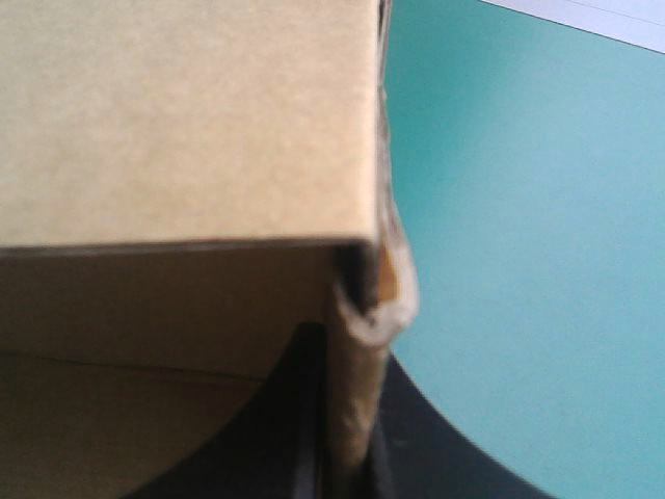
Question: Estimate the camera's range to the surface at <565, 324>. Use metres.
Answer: ~0.270 m

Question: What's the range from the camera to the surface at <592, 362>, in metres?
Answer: ~0.258 m

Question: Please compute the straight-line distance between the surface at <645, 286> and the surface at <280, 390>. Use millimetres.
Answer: ~267 mm

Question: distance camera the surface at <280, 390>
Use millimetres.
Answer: ~88 mm

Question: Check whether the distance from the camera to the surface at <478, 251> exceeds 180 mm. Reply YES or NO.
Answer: YES

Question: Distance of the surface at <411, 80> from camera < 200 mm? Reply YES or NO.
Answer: NO

